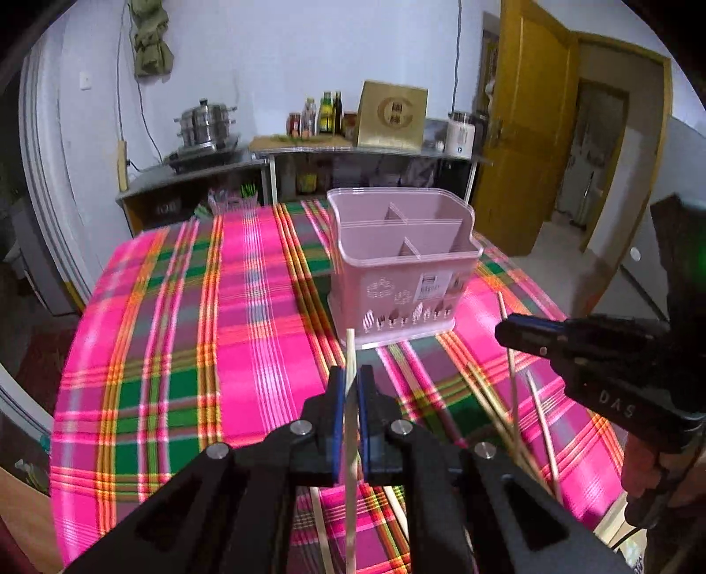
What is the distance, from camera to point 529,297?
37.0 cm

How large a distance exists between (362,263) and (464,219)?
14.0cm

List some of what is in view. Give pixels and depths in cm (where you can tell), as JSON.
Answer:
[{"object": "yellow door", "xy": [525, 146], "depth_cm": 119.7}, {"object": "pink divided chopstick basket", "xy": [401, 273], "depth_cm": 23.8}, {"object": "pale wooden chopstick", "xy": [350, 353]}, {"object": "gold box", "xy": [389, 114], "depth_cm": 94.6}, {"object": "steel pot", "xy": [205, 123], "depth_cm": 87.8}]

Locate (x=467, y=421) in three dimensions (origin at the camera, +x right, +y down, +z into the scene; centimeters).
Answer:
(11.7, 11.6, 23.1)

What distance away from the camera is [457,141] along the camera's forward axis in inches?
42.40

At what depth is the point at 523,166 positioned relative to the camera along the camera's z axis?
1.295 m

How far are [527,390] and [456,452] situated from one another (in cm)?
26.0

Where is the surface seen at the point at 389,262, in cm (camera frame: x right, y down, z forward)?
(3.4, -3.4, 22.5)

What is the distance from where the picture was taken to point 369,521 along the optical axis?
0.164 meters

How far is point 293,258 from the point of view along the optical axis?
41.3cm

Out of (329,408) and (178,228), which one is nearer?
(329,408)

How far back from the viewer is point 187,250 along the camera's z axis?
1.393 ft

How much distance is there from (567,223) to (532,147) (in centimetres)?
234.3

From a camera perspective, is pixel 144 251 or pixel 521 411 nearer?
pixel 521 411

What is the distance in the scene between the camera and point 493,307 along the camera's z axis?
1.152 ft

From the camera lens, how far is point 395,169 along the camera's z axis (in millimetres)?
1458

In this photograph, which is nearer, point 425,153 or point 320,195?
point 425,153

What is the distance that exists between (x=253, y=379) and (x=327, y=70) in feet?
5.131
